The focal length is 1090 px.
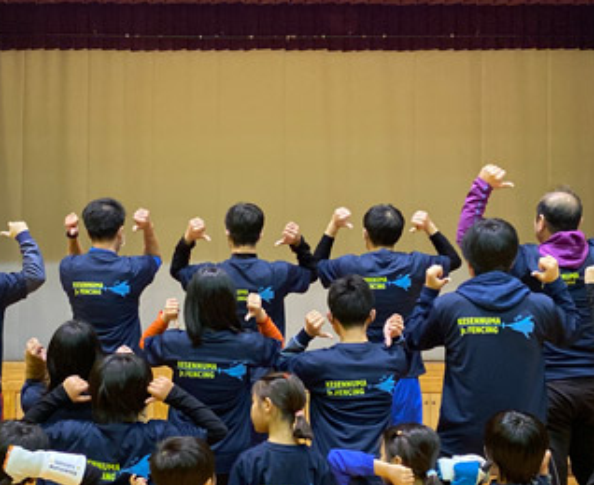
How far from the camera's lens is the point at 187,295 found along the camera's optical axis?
4.55 m

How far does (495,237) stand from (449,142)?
786 centimetres

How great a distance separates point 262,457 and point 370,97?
28.2 feet

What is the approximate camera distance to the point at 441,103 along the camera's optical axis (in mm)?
12151

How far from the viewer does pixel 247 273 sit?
5149 mm

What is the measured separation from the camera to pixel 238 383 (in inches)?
179

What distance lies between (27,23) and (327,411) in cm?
838

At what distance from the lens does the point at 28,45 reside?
1184cm

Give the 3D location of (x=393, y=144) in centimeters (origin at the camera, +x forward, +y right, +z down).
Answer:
(1217, 105, -107)

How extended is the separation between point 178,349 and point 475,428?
1245 millimetres

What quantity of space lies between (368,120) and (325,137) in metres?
0.51

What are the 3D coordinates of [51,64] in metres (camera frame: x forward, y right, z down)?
(12.05, -2.72, -1.97)

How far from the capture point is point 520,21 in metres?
11.9

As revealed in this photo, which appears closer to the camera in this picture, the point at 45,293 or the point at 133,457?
the point at 133,457

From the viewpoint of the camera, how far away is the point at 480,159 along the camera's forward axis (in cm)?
1210

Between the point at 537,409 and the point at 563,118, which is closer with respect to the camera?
the point at 537,409

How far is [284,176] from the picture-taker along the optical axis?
12078 mm

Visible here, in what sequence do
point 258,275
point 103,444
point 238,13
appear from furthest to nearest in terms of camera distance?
point 238,13
point 258,275
point 103,444

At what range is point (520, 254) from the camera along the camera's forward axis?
4861mm

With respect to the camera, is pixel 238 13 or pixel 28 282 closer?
pixel 28 282

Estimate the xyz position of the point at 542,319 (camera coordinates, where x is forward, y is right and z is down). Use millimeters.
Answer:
(4322, 961, 306)

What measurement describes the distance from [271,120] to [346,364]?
25.7ft

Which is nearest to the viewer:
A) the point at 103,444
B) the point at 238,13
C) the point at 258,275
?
the point at 103,444
